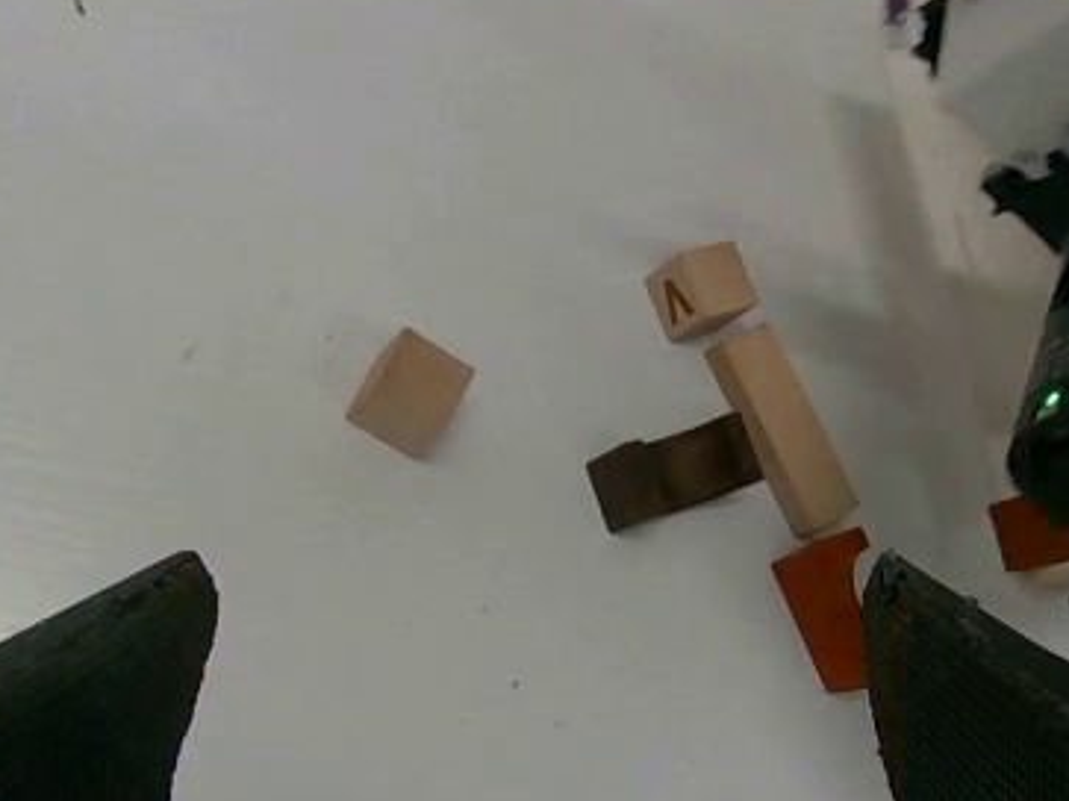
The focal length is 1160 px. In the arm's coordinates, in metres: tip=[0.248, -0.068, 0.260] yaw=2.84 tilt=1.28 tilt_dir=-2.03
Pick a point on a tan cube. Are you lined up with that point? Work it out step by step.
Tan cube: at (699, 290)
Where the gripper would land if lowered straight down: (167, 739)
Error right in the image ≈ 0.177 m
Error up in the image ≈ 0.185 m
Image right, in the arm's axes = (cos(yaw), sin(yaw)) = (cos(2.84), sin(2.84)) = (-0.955, 0.297)
Image up, in the arm's axes = (-sin(yaw), cos(yaw)) = (-0.297, -0.955)
Move = error right × image right + error up × image up = 0.177 × (-0.955, 0.297) + 0.185 × (-0.297, -0.955) = (-0.224, -0.124) m
New position = tip + move = (0.248, -0.068) + (-0.224, -0.124) = (0.024, -0.192) m
Distance to move = √((-0.224)² + (-0.124)²) = 0.256 m
Lined up (within 0.02 m)? 0.256 ≥ 0.02, so no
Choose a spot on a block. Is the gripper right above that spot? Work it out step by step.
Block: at (758, 378)
Where the gripper would land if lowered straight down: (167, 739)
Error right in the image ≈ 0.216 m
Error up in the image ≈ 0.160 m
Image right, in the arm's axes = (cos(yaw), sin(yaw)) = (cos(2.84), sin(2.84)) = (-0.955, 0.297)
Image up, in the arm's axes = (-sin(yaw), cos(yaw)) = (-0.297, -0.955)
Move = error right × image right + error up × image up = 0.216 × (-0.955, 0.297) + 0.160 × (-0.297, -0.955) = (-0.254, -0.089) m
New position = tip + move = (0.248, -0.068) + (-0.254, -0.089) = (-0.006, -0.157) m
Distance to move = √((-0.254)² + (-0.089)²) = 0.269 m
Lined up (within 0.02 m)? 0.269 ≥ 0.02, so no
